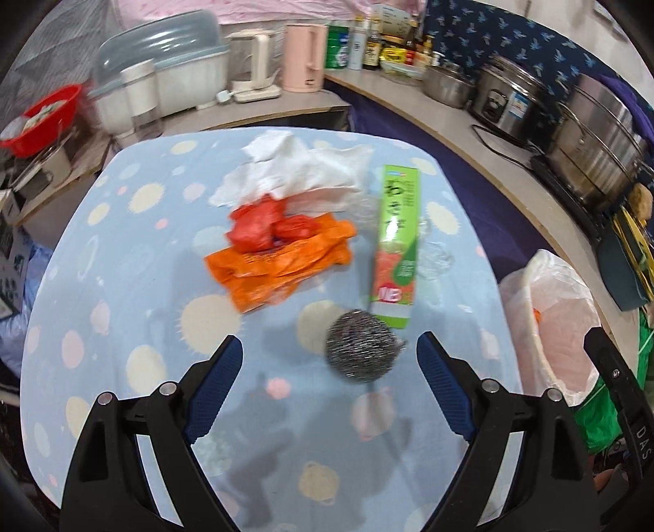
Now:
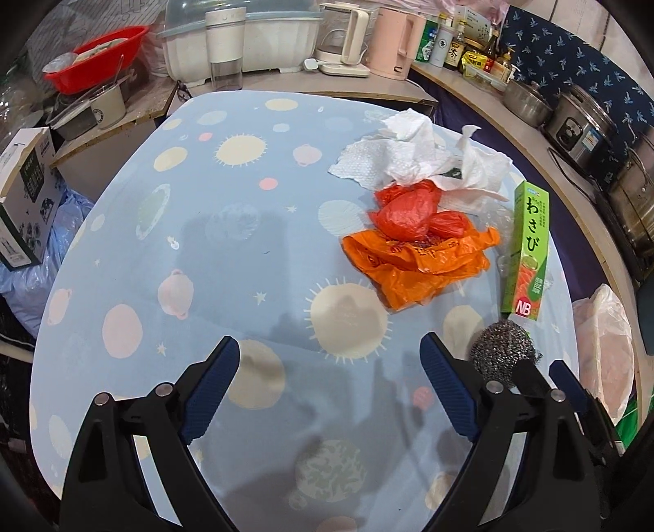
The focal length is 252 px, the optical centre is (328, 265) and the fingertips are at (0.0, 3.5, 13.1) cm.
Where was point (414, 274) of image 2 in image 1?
[255, 279]
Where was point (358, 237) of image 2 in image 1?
[215, 255]
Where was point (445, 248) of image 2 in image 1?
[288, 251]
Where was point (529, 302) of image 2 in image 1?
[398, 287]
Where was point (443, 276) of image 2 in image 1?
[290, 276]
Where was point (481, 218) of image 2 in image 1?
[348, 213]
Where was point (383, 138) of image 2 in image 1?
[247, 163]
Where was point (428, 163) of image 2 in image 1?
[269, 178]
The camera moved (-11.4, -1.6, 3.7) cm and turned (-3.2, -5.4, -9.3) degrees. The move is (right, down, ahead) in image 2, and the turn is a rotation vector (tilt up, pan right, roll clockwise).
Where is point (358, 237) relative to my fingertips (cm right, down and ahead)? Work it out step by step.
Same point in image 1: (215, 255)
Lens distortion: too large to triangulate
Estimated depth ≈ 21.0 cm
Right of the camera = (x - centre x) × depth / focal length = (358 - 328) × 21.0 / 252 = 2.5 cm
Down from the camera = (y - centre y) × depth / focal length = (237 - 265) × 21.0 / 252 = -2.3 cm
Offset = (right, down, depth) - fingertips = (2.5, -2.3, 21.0) - (0.0, 3.5, 13.1) = (2.5, -5.8, 7.9) cm
If I closed now, would that point be between the fingertips? no
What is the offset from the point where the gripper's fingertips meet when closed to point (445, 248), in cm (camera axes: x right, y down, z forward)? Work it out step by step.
Same point in image 1: (288, 251)
Lens distortion: too large to triangulate
Estimated depth ≈ 20.6 cm
Right of the camera ≈ 10.4 cm
Down from the camera ≈ -1.5 cm
Offset = (right, down, depth) - fingertips = (10.4, -1.5, 20.6) - (0.0, 3.5, 13.1) = (10.4, -5.0, 7.5) cm
If I closed now, would that point be between the fingertips? no
